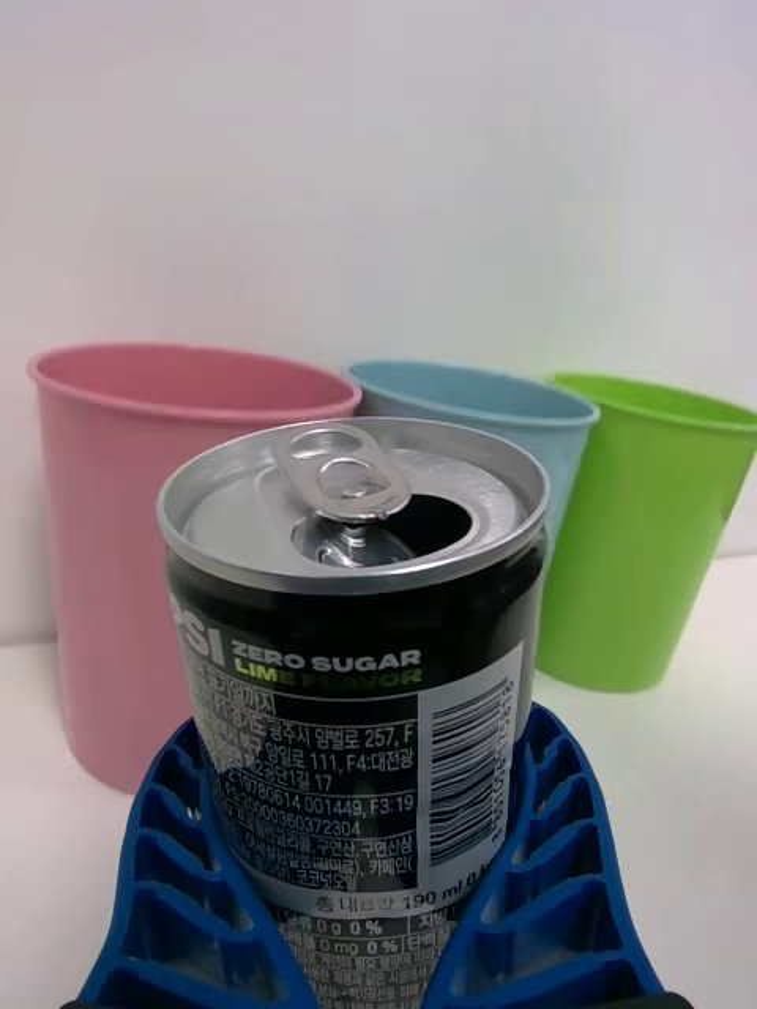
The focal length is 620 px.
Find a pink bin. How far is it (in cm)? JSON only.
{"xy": [109, 432], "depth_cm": 26.2}
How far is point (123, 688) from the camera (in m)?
0.317
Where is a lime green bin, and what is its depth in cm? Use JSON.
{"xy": [653, 495], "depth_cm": 42.7}
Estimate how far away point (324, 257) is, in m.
0.422
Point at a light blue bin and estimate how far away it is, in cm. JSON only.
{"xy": [559, 429], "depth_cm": 34.1}
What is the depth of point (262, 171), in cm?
38.6
